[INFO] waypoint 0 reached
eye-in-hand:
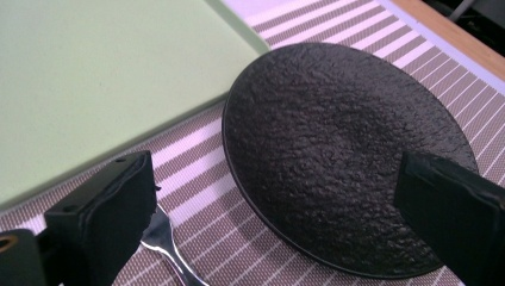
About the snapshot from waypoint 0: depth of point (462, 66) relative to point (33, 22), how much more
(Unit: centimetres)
7.9 cm.
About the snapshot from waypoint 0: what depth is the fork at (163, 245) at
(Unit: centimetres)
16.5 cm.
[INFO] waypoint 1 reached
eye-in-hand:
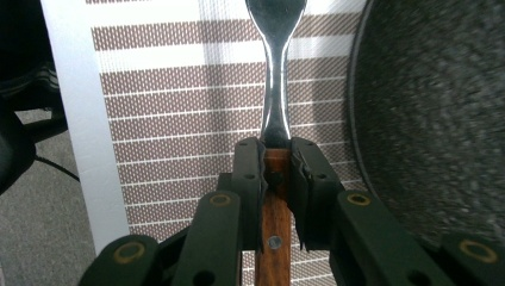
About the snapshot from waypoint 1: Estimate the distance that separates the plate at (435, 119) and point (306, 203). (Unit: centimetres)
12.0 cm.
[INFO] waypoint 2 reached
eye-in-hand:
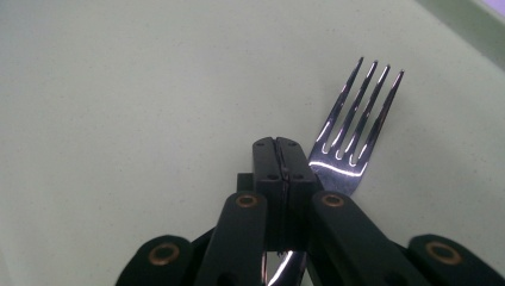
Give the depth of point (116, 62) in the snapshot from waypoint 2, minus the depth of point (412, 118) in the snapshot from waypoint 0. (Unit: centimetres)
-8.5 cm.
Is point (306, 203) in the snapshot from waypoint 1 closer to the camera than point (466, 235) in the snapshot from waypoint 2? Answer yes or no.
Yes.
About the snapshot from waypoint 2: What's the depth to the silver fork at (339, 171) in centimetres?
11.6 cm.
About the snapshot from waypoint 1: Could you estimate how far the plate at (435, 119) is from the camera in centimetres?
15.0 cm.
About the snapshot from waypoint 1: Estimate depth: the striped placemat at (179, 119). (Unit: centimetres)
14.8 cm.
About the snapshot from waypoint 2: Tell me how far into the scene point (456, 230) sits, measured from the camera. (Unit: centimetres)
10.6 cm.
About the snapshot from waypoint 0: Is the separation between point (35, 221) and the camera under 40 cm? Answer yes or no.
Yes.
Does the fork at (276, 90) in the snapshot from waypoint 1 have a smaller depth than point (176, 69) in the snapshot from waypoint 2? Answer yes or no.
Yes.
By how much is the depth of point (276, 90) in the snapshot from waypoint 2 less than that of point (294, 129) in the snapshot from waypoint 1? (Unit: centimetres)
2.0 cm.
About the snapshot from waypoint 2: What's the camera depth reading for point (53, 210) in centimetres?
13.3 cm.
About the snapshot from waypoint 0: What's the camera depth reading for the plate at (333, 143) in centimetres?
21.6 cm.
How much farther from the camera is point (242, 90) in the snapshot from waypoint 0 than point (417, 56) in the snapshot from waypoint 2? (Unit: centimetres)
8.6 cm.
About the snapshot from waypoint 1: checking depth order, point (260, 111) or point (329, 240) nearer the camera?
Point (329, 240).
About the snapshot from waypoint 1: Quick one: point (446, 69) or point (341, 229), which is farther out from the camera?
Point (446, 69).
